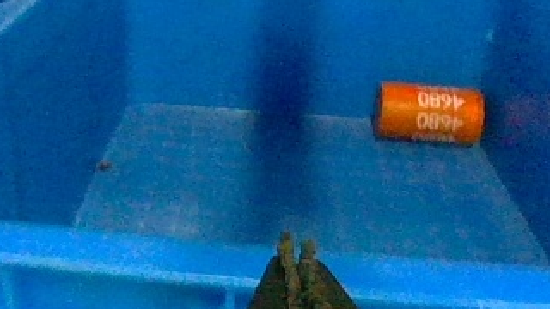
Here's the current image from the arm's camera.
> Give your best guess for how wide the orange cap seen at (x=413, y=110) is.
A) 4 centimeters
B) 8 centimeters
A
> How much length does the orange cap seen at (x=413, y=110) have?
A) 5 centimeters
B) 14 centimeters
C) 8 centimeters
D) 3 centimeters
C
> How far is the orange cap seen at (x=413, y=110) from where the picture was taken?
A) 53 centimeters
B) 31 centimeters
A
